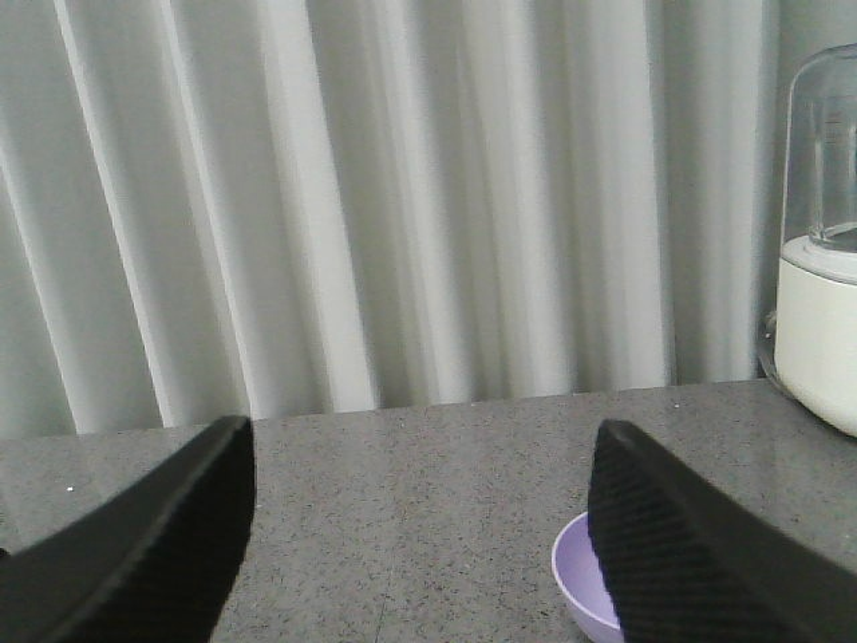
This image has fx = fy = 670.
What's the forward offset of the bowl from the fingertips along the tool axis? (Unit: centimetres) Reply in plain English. The fingertips would come level with the bowl after a forward move of 27.6 cm.
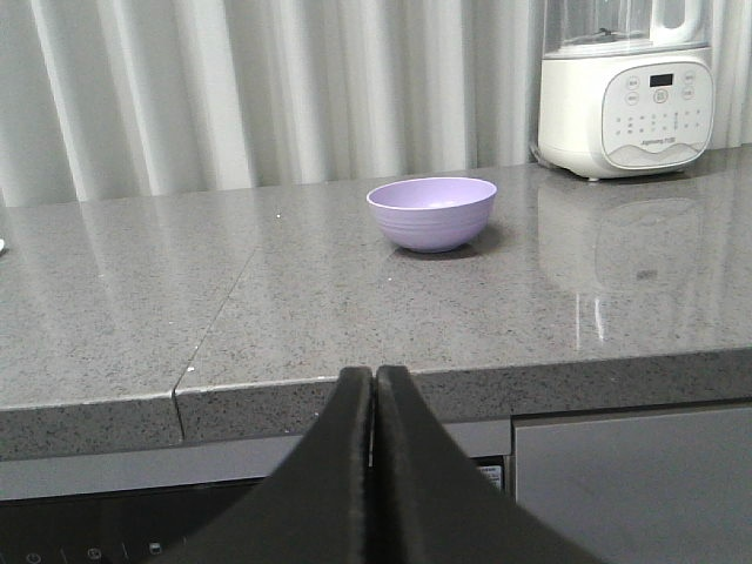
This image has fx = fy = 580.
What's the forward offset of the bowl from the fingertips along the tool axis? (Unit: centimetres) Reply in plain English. The fingertips would come level with the bowl after a forward move of 43.0 cm.
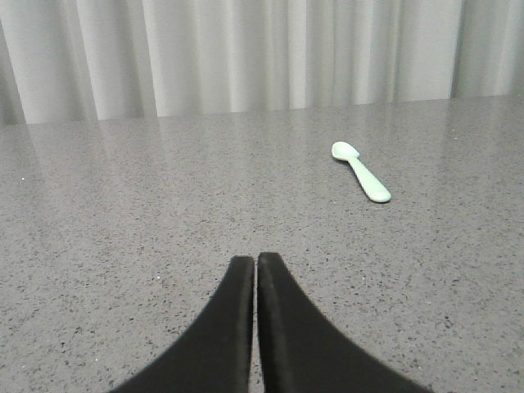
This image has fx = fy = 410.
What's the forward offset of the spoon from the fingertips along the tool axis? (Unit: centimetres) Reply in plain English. The fingertips would come level with the spoon after a forward move of 39.7 cm.
